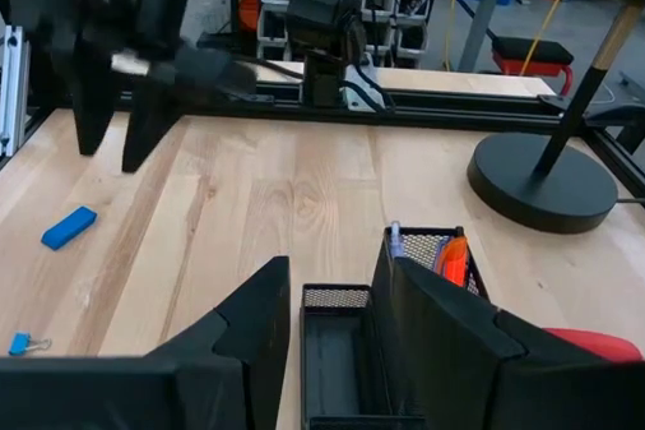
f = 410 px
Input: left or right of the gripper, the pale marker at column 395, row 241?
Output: right
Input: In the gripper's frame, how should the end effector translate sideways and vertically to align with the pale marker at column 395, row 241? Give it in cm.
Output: right by 5, down by 6
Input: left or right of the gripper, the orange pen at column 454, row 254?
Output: right
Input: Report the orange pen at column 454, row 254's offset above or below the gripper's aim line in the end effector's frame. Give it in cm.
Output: down by 6
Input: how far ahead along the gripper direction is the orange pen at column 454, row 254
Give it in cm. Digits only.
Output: 12
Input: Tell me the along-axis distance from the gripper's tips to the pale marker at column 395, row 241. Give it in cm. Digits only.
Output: 15
